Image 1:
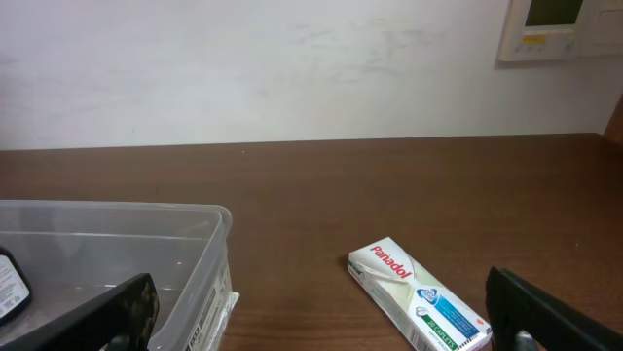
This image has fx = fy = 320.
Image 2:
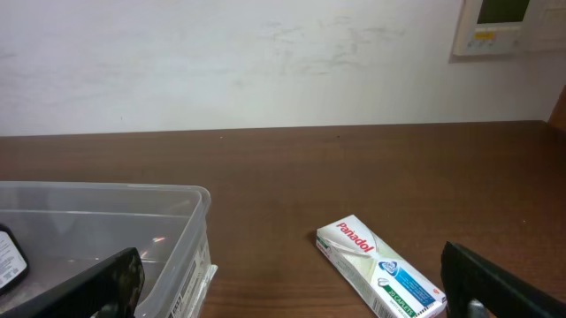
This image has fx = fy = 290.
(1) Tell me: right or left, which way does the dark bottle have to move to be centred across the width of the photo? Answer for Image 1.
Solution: right
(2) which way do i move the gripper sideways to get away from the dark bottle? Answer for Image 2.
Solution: right
